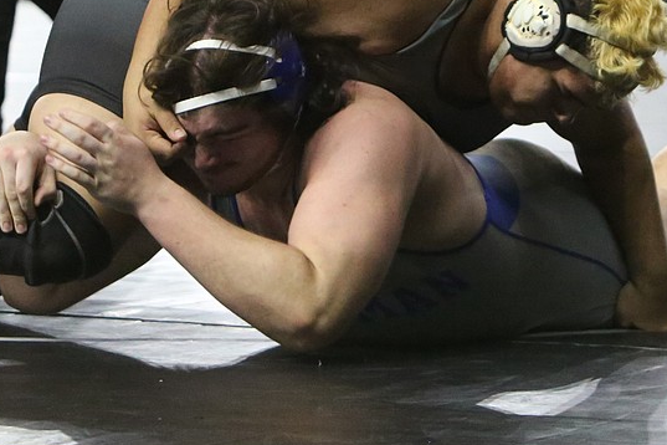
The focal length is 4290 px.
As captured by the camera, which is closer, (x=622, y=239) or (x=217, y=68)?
(x=217, y=68)

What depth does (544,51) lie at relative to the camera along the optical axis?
18.4ft

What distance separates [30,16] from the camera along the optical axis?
2001 centimetres

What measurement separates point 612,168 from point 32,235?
1.01 meters

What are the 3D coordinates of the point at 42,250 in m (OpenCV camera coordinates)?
(-0.38, 0.04, 5.65)

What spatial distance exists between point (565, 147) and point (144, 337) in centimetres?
432

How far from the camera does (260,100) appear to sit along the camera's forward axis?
5275mm

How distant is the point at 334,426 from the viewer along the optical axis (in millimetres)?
5025

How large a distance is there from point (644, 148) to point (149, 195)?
1.30 m

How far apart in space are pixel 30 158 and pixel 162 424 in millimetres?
606

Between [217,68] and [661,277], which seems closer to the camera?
[217,68]

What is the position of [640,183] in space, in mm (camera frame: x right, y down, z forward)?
(450, -57, 6294)

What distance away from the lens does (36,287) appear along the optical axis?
242 inches

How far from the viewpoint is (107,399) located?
5268mm

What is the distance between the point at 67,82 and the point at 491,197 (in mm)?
624

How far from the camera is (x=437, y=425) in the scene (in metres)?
5.08

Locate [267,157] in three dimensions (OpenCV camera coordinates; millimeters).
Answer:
(-83, -82, 5393)

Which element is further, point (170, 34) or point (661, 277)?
point (661, 277)

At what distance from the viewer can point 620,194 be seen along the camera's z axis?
20.7ft

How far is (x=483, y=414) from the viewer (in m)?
5.21

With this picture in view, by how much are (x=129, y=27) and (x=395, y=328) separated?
22.9 inches
